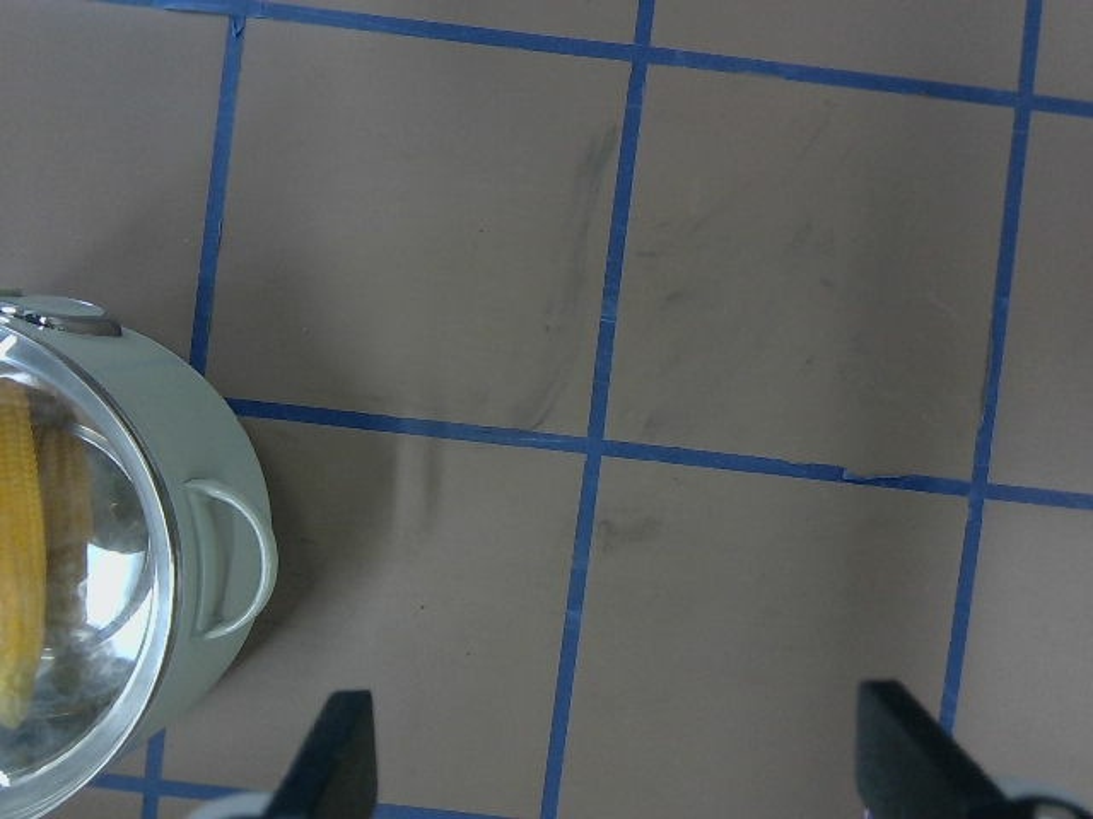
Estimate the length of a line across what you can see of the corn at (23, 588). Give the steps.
Actual size ≈ 16.5 cm
Edge pixels: (23, 388), (23, 720)
Size in pixels = 720 − 388 = 332 px
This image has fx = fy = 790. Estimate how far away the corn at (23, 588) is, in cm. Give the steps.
Depth = focal length × actual size / size in pixels = 790 × 16.5 / 332 = 39.3 cm
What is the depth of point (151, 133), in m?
0.473
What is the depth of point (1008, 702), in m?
0.489
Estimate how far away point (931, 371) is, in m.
0.484
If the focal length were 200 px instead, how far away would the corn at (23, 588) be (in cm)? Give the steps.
Depth = focal length × actual size / size in pixels = 200 × 16.5 / 332 = 9.9 cm
